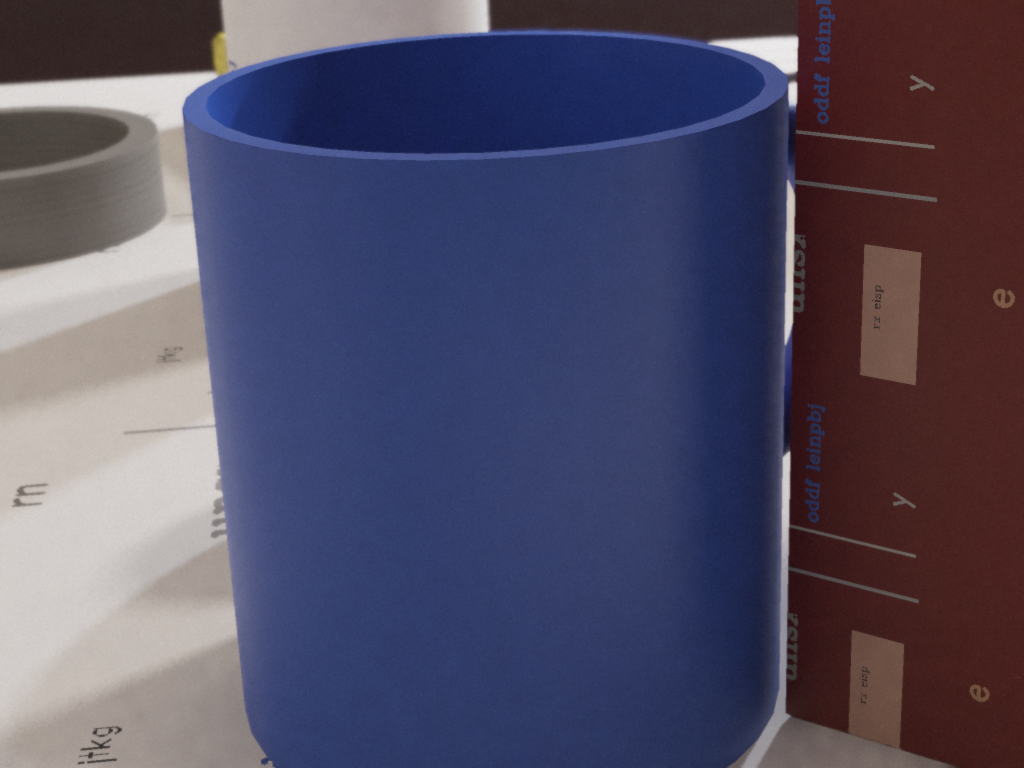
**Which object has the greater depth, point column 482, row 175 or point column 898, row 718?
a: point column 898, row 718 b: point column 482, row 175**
a

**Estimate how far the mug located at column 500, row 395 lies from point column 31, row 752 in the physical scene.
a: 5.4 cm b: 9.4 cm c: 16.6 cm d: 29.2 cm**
b

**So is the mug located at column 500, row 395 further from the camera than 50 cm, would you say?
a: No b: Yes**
a

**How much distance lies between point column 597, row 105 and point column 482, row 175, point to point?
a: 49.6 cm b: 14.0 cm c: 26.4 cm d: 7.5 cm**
d

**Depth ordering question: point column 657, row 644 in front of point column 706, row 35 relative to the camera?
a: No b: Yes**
b

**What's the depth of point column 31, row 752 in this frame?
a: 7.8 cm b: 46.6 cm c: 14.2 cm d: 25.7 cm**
d

